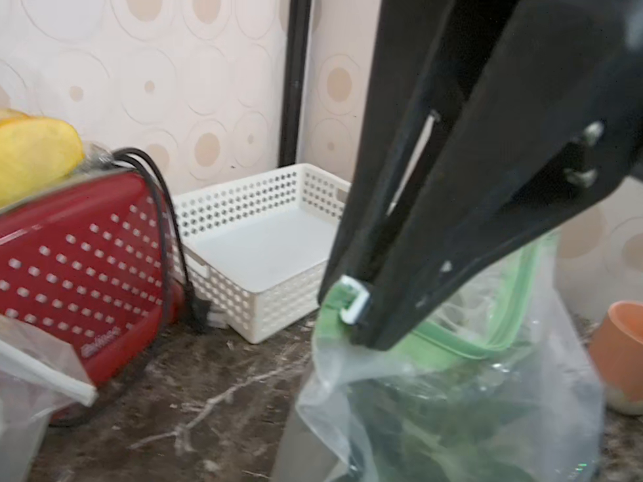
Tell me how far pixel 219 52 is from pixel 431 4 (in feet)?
2.430

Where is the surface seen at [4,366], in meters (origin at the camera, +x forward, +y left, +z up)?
(0.147, 0.110, -0.041)

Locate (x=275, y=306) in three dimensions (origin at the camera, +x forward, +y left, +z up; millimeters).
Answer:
(516, 56, -74)

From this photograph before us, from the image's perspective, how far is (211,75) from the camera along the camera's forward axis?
29.98 inches

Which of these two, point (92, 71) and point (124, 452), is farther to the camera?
point (92, 71)

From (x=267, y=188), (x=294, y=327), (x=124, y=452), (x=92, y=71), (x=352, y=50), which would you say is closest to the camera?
(x=124, y=452)

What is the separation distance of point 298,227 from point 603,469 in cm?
52.7

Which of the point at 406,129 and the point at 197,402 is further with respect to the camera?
the point at 197,402

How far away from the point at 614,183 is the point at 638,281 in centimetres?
68.8

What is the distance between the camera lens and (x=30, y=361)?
0.147 metres

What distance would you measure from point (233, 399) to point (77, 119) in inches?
16.62

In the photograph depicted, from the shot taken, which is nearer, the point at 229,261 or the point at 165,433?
the point at 165,433

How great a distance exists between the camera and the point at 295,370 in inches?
19.57

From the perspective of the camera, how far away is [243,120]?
2.798ft

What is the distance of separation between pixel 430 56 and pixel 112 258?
1.283ft

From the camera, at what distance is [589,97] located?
0.077 metres

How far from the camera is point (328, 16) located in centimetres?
84.6

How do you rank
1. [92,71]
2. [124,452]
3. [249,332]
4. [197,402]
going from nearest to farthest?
[124,452]
[197,402]
[249,332]
[92,71]

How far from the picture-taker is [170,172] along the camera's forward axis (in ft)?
2.475

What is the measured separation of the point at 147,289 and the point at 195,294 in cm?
6.1

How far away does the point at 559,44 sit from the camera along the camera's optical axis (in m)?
0.077

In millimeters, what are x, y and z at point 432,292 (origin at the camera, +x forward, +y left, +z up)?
(109, -27, -12)

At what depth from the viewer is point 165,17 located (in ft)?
2.156
